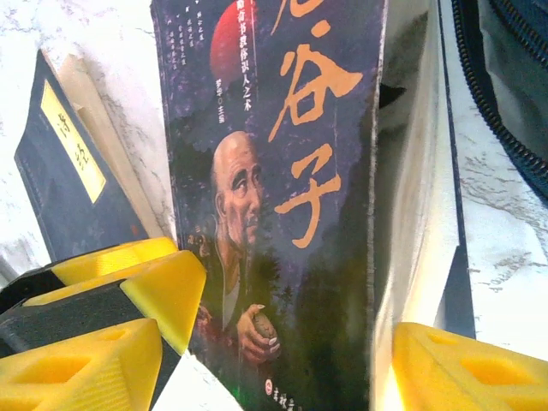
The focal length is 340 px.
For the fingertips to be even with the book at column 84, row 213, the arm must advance 14.9 cm.
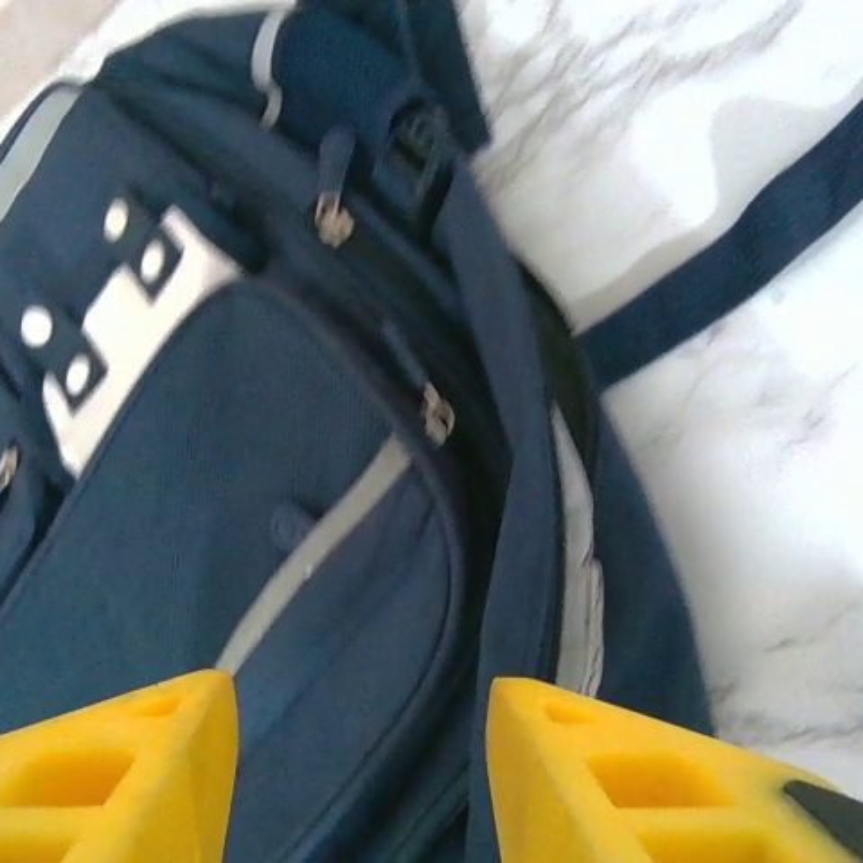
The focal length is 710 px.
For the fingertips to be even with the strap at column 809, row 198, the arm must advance 16.1 cm.
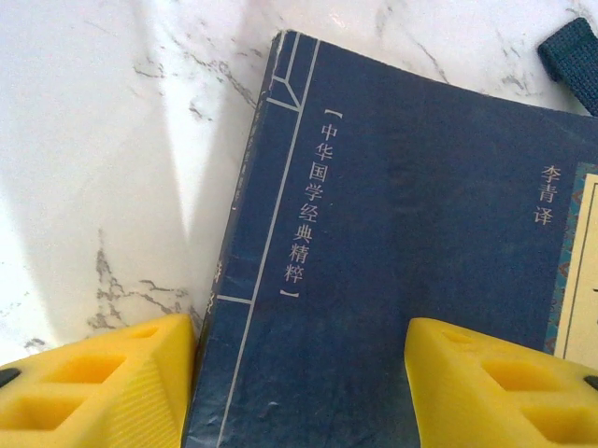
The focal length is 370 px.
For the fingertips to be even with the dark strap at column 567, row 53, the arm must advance 7.6 cm.
